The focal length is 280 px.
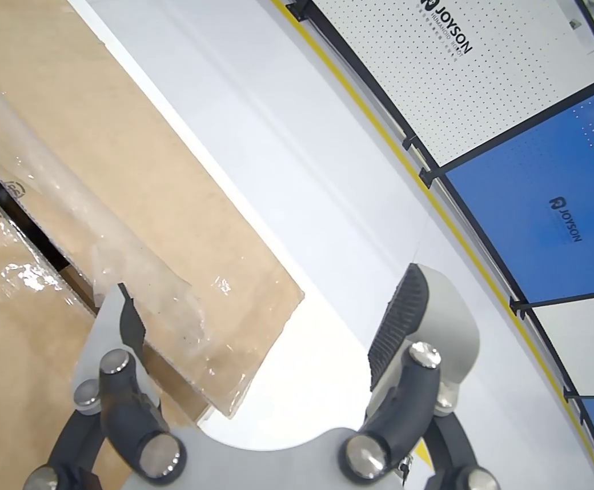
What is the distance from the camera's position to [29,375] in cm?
10.9

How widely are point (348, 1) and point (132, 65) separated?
1905mm

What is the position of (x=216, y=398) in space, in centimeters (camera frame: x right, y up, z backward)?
(-4.4, -8.4, -14.3)

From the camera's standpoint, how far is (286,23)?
173.5 cm

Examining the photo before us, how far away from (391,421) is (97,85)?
0.809 feet

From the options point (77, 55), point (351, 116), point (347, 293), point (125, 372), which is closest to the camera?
point (125, 372)

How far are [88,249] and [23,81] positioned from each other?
115 mm

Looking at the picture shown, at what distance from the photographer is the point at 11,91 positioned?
136mm

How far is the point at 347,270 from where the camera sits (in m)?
1.342

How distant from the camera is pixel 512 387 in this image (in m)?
1.923

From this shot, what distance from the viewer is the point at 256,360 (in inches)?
6.81

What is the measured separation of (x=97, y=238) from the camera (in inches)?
5.44

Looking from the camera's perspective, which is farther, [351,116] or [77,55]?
[351,116]

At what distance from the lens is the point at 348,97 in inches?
71.67

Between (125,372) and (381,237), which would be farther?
(381,237)

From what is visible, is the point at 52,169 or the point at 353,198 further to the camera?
the point at 353,198

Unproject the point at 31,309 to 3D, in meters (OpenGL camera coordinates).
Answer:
(-0.121, -0.030, -0.112)

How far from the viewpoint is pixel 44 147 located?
138 millimetres

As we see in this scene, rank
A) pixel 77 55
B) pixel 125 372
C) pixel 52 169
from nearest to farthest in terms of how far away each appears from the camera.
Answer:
pixel 125 372
pixel 52 169
pixel 77 55

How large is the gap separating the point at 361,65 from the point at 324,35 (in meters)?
0.334

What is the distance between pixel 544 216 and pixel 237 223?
7.798 ft

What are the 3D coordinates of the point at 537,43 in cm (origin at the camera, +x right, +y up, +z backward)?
(125.2, 104.2, -139.8)

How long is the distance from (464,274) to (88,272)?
2.219m
